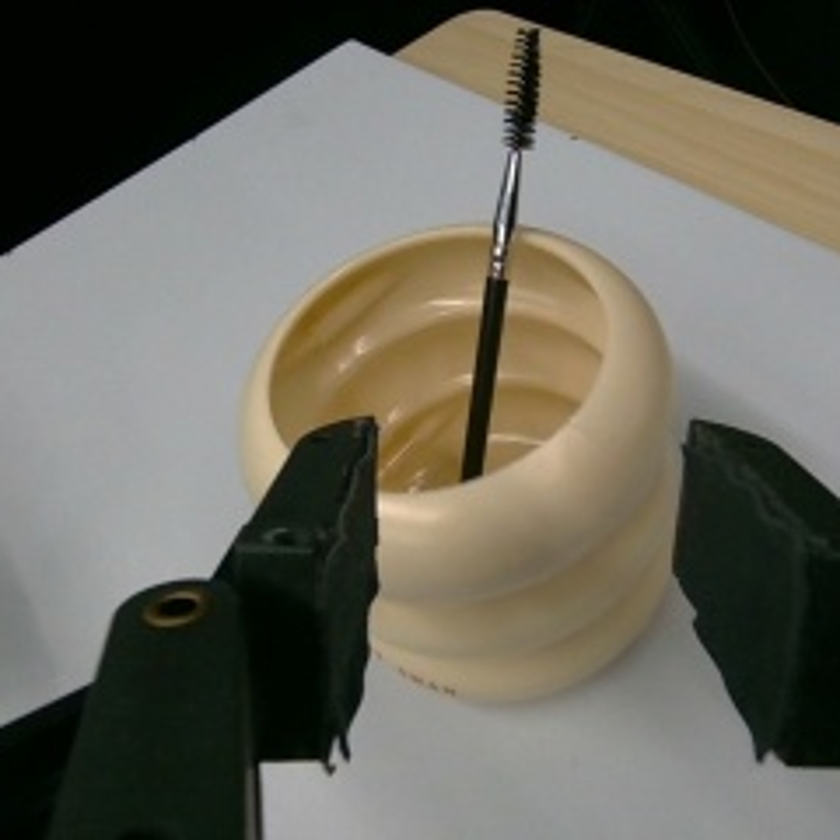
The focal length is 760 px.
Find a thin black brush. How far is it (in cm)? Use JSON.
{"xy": [502, 264], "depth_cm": 18.1}
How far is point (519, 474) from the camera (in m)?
0.150
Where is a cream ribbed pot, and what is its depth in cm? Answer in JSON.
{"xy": [467, 509], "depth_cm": 15.0}
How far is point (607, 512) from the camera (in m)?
0.157
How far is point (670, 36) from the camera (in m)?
1.240
